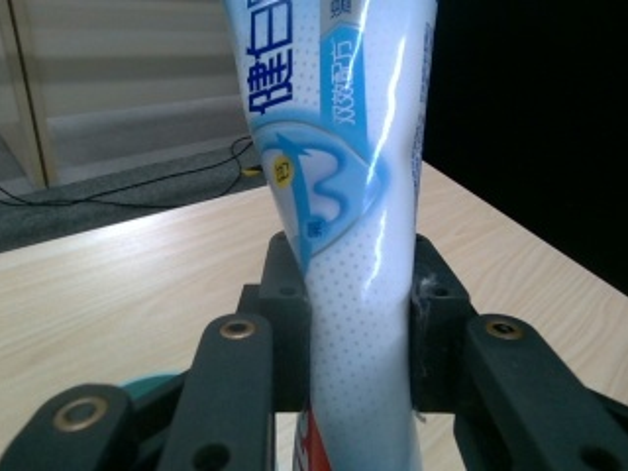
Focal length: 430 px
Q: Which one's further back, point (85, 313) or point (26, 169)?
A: Point (26, 169)
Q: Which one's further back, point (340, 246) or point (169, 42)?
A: Point (169, 42)
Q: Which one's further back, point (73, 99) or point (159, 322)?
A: Point (73, 99)
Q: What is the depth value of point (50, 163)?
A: Approximately 1.37 meters
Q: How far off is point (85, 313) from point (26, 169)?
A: Approximately 1.34 meters
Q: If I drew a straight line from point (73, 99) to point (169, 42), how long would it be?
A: Approximately 0.36 meters
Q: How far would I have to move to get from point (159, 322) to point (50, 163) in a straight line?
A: Approximately 1.33 meters
